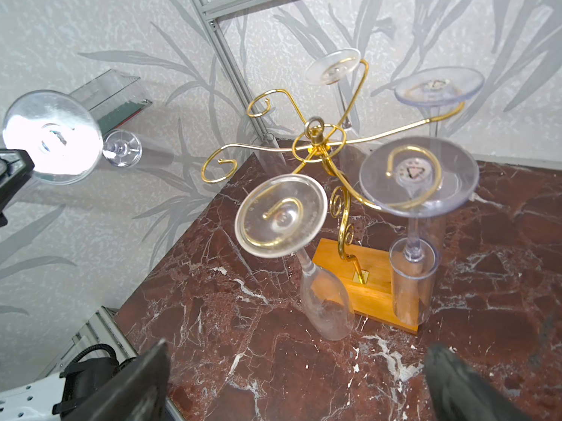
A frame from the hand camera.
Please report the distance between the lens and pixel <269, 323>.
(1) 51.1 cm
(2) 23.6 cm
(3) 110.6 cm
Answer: (1) 51.1 cm
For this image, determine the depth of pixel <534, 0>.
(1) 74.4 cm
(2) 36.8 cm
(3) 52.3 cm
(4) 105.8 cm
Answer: (2) 36.8 cm
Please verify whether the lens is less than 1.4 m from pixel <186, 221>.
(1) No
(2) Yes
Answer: (2) Yes
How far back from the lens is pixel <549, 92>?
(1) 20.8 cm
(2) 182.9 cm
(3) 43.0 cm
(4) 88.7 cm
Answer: (3) 43.0 cm
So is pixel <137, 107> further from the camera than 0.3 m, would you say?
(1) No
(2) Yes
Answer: (2) Yes
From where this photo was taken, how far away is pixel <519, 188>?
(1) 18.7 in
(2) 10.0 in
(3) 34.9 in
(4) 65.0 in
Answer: (1) 18.7 in
